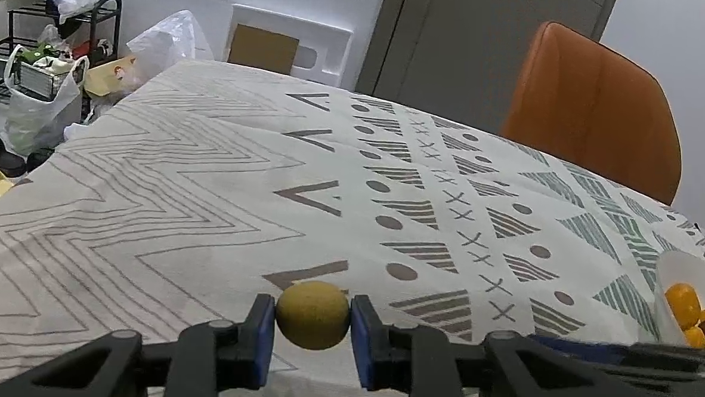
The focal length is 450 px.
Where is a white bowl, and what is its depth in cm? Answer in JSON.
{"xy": [674, 279], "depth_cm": 27.9}
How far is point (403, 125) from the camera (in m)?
0.43
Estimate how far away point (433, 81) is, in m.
1.64
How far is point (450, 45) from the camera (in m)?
1.56
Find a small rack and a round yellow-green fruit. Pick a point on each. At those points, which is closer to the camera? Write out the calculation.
Small rack: pixel (51, 40), depth ≈ 142.9 cm
Round yellow-green fruit: pixel (311, 314), depth ≈ 13.7 cm
Depths: 13.7 < 142.9
Closer: round yellow-green fruit
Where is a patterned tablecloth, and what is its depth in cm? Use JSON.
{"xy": [177, 184], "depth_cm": 26.4}
